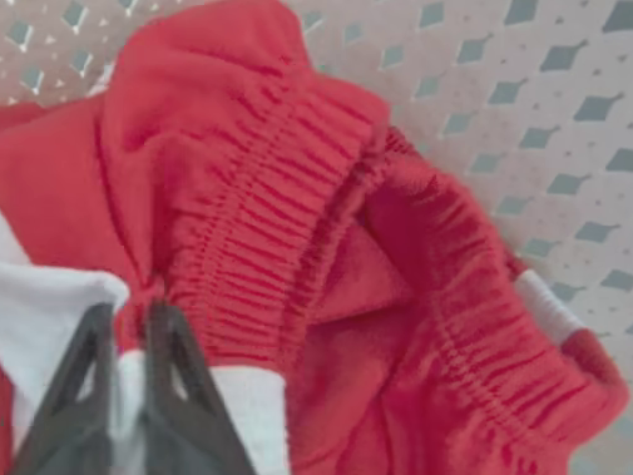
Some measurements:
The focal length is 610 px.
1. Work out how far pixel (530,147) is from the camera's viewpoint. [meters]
0.169 meters
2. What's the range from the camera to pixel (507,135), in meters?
0.171 meters
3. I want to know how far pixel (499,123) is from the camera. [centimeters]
17.1 centimeters
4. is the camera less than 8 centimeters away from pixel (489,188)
Nope
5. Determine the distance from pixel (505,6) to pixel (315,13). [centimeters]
4.5 centimeters
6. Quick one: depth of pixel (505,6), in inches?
6.0 inches
